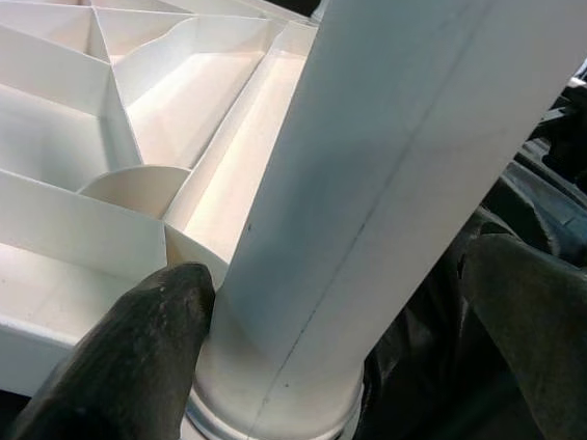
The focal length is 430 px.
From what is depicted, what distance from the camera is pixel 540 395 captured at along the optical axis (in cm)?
7.2

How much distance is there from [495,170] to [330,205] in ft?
0.09

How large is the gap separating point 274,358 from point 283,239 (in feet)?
0.09

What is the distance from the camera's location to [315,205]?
0.228ft

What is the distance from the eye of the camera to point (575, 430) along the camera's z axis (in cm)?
6.5

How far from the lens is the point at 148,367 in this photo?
0.07 metres

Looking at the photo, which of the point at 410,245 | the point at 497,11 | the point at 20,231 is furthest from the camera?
the point at 20,231

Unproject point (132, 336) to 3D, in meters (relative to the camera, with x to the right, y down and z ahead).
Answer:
(-0.025, 0.018, 0.065)

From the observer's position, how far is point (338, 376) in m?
0.09

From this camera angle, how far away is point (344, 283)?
0.07 metres

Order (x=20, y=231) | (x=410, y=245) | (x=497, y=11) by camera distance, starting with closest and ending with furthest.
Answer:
(x=497, y=11) < (x=410, y=245) < (x=20, y=231)

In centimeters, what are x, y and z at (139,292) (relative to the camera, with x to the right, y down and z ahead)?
(-2.7, 1.3, 7.3)

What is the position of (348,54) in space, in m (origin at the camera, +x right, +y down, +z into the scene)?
(0.008, -0.025, 0.062)

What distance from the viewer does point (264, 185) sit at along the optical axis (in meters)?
0.08

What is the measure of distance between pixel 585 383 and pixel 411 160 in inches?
1.72

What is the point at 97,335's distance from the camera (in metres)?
0.06

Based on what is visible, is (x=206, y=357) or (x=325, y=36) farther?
(x=206, y=357)

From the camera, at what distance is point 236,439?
0.09 metres

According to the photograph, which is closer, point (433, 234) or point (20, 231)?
point (433, 234)

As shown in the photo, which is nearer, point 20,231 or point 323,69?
point 323,69

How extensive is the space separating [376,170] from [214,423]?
6.8cm

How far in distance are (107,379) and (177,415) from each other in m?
0.02

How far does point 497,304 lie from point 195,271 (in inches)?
2.45
